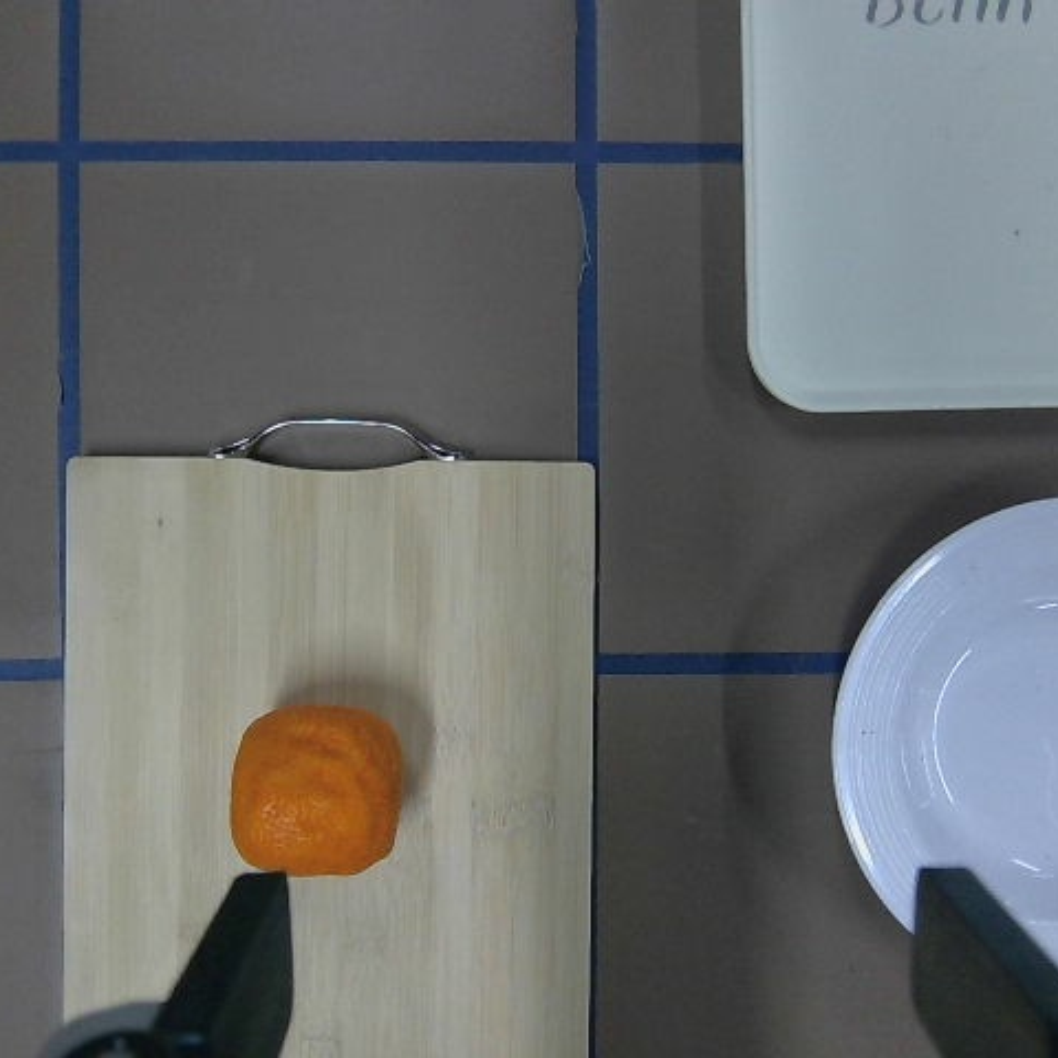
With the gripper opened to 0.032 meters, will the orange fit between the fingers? no
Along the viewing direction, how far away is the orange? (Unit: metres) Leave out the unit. 0.403
